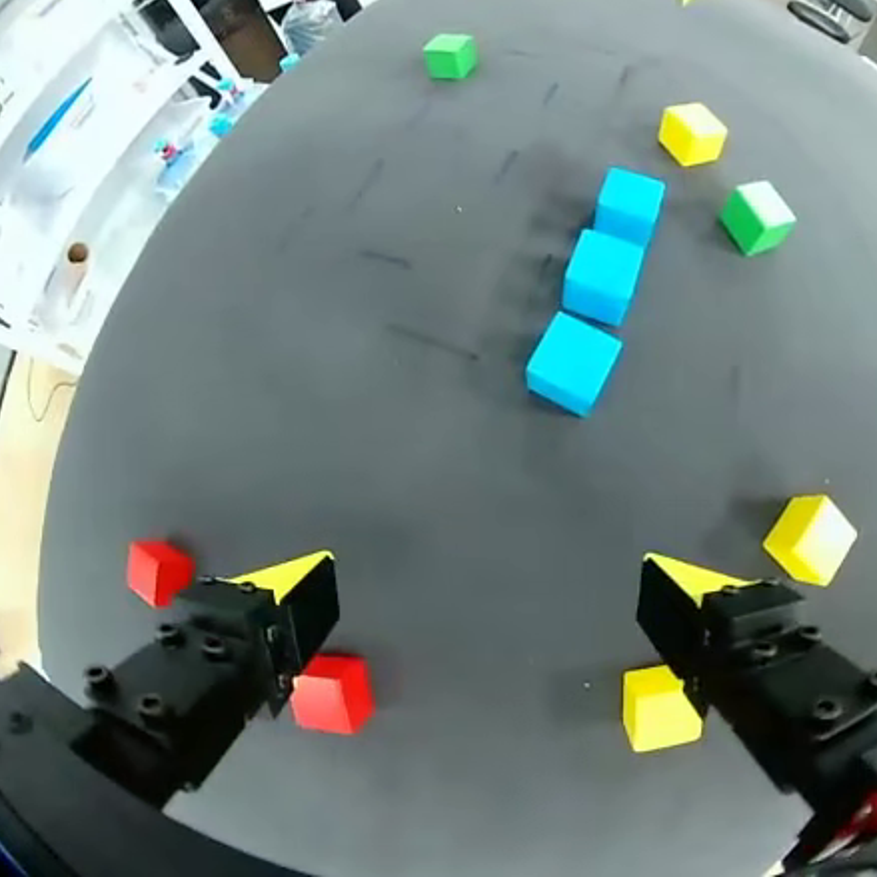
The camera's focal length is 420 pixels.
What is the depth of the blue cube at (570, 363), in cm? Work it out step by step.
Real size ≈ 3.0 cm
Edge pixels: (538, 347), (606, 381)
Size in the image = √((606 − 538)² + (381 − 347)²) = 76 px
Distance from the camera = focal length × real size ÷ size in the image = 420 × 3.0 ÷ 76 = 16.6 cm
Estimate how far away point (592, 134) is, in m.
0.230
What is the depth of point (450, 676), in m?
0.167
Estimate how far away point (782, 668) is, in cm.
4.8
